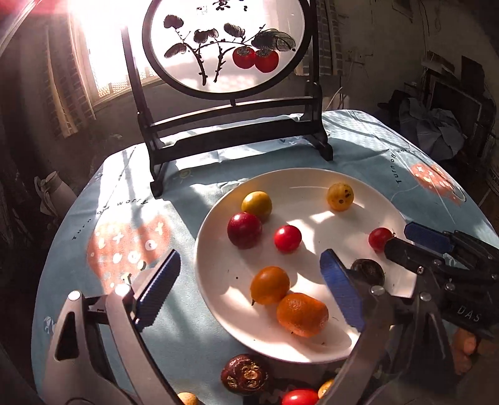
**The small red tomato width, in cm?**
approximately 3.2 cm

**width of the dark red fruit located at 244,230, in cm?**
approximately 4.0 cm

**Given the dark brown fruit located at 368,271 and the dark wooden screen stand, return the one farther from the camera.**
the dark wooden screen stand

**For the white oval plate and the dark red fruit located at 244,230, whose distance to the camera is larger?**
the white oval plate

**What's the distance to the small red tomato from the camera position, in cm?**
approximately 20.2 cm

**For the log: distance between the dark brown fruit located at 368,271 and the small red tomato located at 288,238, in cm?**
approximately 9.6 cm

